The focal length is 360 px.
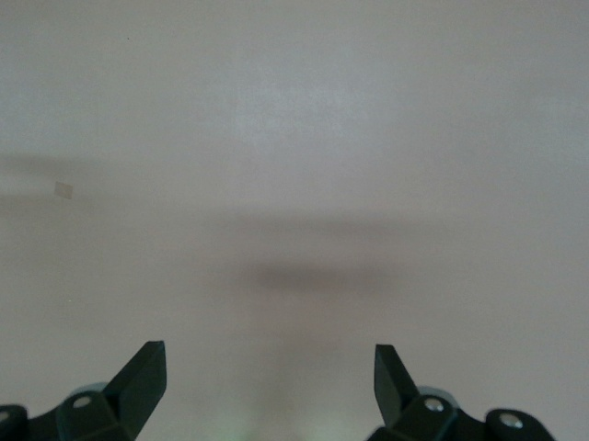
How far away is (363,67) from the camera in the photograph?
535 millimetres

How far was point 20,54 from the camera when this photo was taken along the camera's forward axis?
543mm

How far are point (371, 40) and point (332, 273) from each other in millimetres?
366

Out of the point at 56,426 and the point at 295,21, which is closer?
the point at 56,426

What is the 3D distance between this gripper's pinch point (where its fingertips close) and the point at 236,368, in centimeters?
51.4

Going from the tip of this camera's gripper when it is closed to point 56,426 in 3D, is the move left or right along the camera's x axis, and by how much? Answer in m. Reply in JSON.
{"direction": "left", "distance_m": 0.058}

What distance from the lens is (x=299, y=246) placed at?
58.6 centimetres

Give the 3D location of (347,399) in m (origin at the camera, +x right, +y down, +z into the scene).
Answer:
(0.090, 0.317, 0.632)

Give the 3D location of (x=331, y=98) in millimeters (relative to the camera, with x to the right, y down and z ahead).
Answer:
(53, -189, 544)

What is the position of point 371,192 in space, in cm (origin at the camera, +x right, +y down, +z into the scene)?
(11.9, -4.7, 56.8)

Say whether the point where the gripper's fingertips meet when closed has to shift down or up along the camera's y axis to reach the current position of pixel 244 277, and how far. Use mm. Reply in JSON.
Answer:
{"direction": "down", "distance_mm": 33}

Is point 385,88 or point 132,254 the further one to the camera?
point 132,254

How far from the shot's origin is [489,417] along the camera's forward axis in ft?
0.324

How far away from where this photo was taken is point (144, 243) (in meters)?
0.591

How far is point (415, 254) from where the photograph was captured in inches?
22.97

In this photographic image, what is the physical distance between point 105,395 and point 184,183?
1.601 ft

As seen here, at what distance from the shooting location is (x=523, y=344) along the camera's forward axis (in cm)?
60.6

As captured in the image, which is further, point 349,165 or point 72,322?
point 72,322

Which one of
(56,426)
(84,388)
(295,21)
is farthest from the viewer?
(84,388)

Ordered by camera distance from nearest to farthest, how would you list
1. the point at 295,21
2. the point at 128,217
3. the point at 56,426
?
the point at 56,426, the point at 295,21, the point at 128,217

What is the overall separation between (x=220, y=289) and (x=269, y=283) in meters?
0.084

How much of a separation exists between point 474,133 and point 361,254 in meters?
0.258

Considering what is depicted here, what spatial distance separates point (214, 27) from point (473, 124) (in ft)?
1.378

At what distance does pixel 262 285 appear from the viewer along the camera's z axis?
1.965 ft

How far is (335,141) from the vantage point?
555 mm

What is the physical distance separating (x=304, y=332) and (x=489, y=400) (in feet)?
1.156

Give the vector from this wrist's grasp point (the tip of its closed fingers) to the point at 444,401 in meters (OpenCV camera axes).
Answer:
(0.055, -0.006, -0.058)
